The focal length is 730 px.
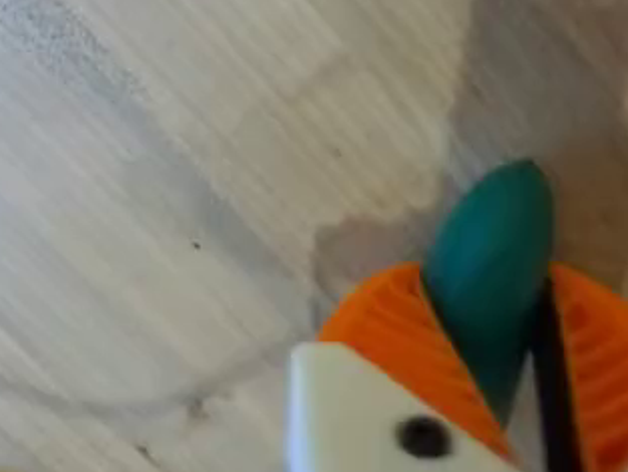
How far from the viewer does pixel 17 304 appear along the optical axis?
0.732 ft

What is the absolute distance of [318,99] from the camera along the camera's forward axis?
0.190 metres

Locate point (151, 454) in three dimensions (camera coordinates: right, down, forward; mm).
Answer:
(-55, 73, 242)

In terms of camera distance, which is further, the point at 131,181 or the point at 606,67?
the point at 131,181

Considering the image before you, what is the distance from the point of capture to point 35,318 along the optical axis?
0.225 meters

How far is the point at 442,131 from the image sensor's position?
7.50 inches

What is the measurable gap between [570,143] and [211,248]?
0.101m

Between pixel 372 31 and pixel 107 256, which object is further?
pixel 107 256

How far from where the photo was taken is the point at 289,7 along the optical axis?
0.596 ft

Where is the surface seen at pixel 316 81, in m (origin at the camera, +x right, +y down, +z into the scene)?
(0.000, -0.039, 0.188)

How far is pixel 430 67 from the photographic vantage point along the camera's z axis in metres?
0.185

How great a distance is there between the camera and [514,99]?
18.6cm

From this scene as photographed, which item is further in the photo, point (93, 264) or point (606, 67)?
point (93, 264)

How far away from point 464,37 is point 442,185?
0.038 m

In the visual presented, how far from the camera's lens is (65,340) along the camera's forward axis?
227 millimetres

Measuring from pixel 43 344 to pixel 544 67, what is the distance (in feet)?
0.549

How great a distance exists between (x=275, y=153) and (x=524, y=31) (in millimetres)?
69
